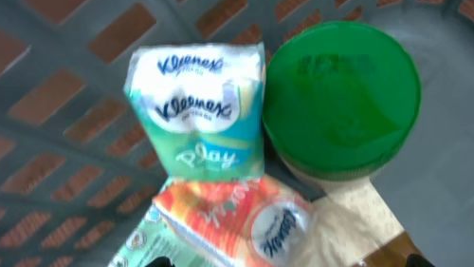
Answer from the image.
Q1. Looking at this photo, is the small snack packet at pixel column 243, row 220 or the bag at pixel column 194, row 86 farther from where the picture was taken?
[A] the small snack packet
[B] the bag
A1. A

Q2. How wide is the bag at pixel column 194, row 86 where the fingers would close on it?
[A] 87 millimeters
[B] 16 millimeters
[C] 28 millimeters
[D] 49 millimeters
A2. D

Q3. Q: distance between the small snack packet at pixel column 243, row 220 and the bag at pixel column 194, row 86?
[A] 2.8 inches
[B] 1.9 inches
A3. A

